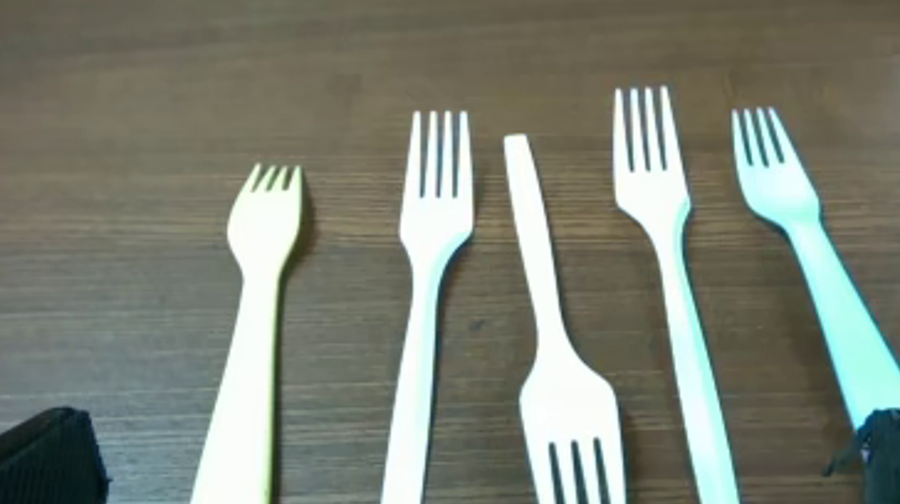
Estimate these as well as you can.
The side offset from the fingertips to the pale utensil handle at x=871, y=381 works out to 0.115 m to the right.
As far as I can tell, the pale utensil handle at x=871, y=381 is 0.238 m from the camera.
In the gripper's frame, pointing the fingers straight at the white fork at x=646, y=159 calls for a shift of 0.063 m to the right and 0.065 m down.
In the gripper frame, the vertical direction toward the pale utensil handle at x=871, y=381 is down.
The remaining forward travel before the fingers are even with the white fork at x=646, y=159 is 0.214 m.
